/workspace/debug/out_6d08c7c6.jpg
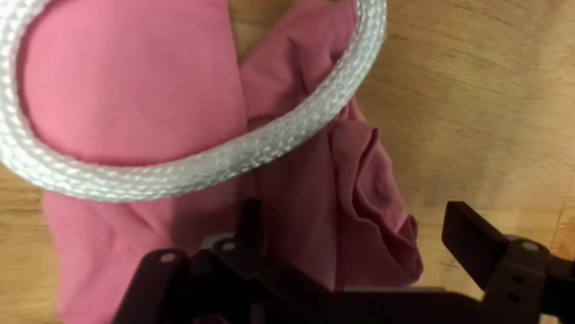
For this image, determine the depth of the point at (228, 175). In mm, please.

143 mm

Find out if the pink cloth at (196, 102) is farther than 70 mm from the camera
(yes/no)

Yes

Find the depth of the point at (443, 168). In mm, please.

182 mm

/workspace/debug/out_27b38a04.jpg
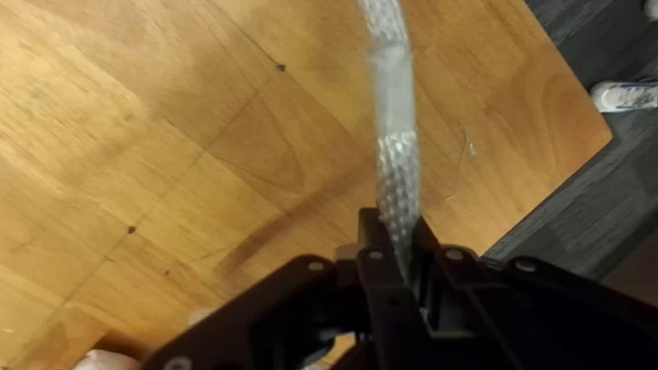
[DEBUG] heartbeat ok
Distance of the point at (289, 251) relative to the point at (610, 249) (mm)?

1775 mm

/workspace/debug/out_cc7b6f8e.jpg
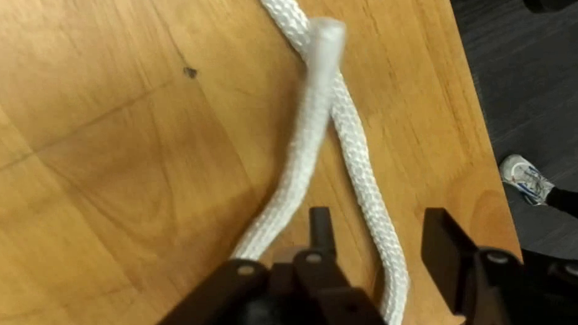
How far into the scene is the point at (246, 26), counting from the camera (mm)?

217 mm

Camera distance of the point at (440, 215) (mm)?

156 mm

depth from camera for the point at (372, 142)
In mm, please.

253 mm

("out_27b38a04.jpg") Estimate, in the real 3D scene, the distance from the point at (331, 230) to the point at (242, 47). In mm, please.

148 mm

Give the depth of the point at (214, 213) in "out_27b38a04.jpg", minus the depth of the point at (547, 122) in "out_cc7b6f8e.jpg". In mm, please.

-1148 mm

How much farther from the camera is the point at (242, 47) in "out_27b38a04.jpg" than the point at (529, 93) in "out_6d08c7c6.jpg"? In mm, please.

85 mm

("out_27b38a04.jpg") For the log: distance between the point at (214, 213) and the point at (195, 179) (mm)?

30 mm

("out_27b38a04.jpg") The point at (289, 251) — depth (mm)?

330 mm

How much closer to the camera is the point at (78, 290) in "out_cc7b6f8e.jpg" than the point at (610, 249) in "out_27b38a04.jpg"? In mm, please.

1480 mm

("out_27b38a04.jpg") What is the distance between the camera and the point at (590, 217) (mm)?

1612 mm

